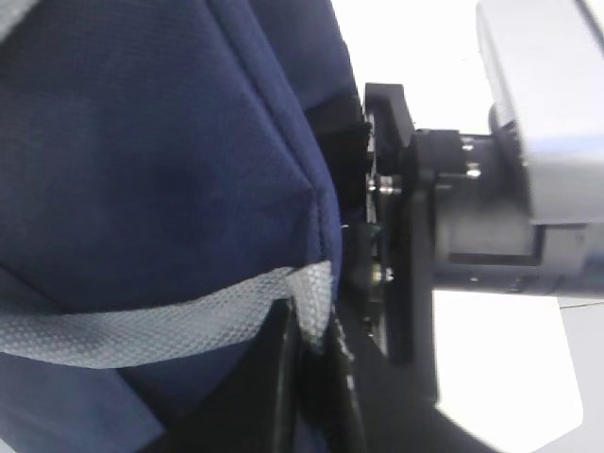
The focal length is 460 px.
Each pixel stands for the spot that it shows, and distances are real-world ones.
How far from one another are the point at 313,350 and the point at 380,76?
52.0 centimetres

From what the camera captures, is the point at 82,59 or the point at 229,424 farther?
the point at 82,59

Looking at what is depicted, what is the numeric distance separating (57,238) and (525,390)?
689 millimetres

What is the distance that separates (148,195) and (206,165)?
0.02 meters

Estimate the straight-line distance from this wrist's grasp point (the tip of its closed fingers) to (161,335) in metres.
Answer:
0.04

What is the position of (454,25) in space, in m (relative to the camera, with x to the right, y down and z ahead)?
(0.232, -0.283, 0.712)

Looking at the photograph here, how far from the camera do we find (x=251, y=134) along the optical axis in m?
0.11

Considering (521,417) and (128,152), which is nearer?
(128,152)

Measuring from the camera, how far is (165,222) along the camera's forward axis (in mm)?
121

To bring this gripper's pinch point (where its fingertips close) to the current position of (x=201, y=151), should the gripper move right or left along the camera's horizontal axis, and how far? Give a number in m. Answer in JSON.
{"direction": "left", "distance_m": 0.027}

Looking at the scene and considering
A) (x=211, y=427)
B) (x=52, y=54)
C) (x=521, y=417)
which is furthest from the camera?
(x=521, y=417)

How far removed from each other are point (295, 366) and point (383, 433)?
0.120ft

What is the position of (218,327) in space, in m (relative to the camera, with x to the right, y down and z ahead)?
(-0.021, 0.030, 0.120)

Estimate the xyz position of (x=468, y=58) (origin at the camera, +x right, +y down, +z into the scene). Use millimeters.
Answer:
(279, -256, 782)

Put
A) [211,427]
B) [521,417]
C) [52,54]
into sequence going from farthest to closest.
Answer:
[521,417] → [52,54] → [211,427]

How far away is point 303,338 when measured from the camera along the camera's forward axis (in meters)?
0.11

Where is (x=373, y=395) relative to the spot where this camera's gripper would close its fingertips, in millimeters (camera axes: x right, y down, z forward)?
(10, -4, -40)

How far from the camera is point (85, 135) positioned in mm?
111

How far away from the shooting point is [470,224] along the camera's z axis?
0.14 metres

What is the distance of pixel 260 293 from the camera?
4.74 inches

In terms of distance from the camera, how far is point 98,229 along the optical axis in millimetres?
123

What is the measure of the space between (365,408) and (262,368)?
22mm

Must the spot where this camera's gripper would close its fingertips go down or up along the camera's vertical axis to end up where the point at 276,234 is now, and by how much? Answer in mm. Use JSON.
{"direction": "up", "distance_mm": 29}

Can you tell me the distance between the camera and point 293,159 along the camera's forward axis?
112 millimetres

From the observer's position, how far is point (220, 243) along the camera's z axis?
123mm

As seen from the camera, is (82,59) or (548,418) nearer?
(82,59)

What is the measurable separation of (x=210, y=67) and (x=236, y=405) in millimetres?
69
